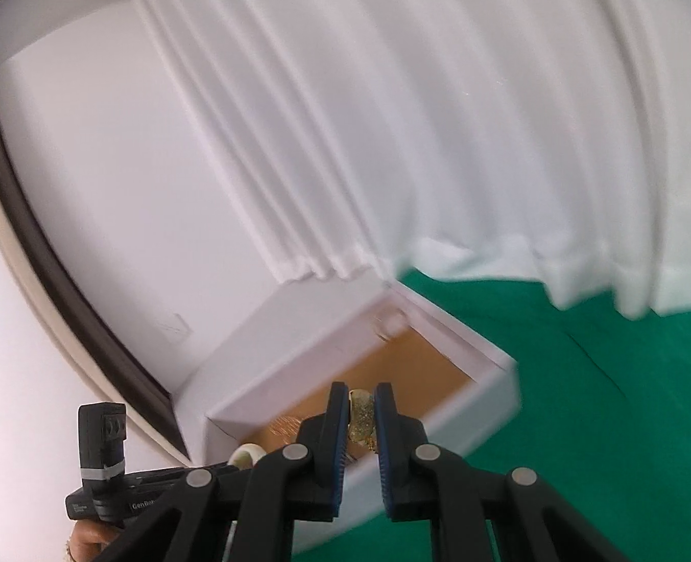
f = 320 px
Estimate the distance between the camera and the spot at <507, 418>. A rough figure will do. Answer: 14 inches.
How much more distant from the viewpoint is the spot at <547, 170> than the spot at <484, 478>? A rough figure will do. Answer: 12 inches.
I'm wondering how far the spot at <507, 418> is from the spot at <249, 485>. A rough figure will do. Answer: 16 inches.
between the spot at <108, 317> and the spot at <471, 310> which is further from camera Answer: The spot at <108, 317>.
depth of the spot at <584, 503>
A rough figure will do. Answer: 8 inches.
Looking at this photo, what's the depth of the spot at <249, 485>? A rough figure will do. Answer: 2 inches.
